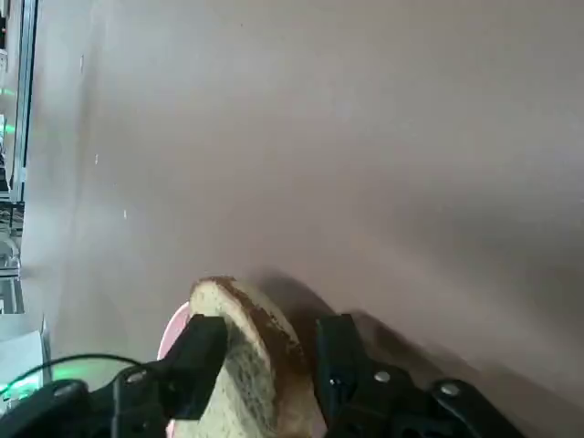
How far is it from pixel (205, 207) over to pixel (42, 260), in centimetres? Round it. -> 93
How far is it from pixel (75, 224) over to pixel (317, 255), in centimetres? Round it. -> 63
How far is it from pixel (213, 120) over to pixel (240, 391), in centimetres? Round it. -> 21
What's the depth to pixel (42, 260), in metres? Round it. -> 0.97
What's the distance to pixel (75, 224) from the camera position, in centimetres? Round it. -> 66
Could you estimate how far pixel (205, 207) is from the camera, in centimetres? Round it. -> 29
